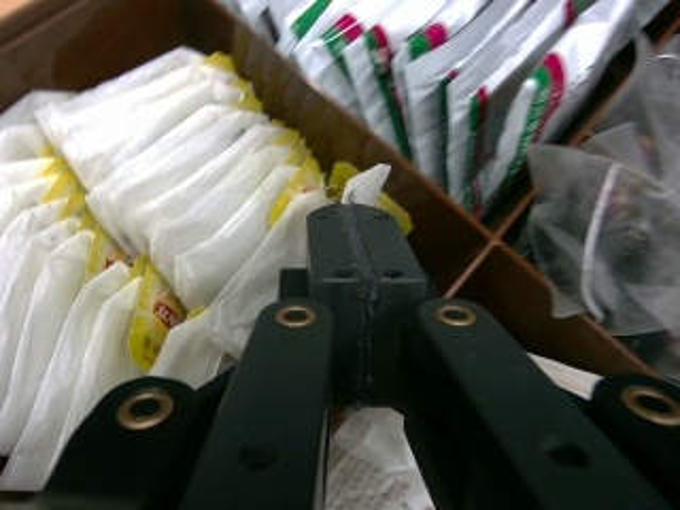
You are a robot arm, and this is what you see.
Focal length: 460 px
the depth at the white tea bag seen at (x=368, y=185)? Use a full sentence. From where the picture was taken, the white tea bag seen at (x=368, y=185) is about 13.2cm away.
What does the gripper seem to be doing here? Picking up a white packet
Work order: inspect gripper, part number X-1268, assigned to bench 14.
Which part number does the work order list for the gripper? The work order lists part number X-1268 for the gripper.
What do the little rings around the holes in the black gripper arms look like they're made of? Metal
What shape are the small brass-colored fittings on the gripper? Round rings
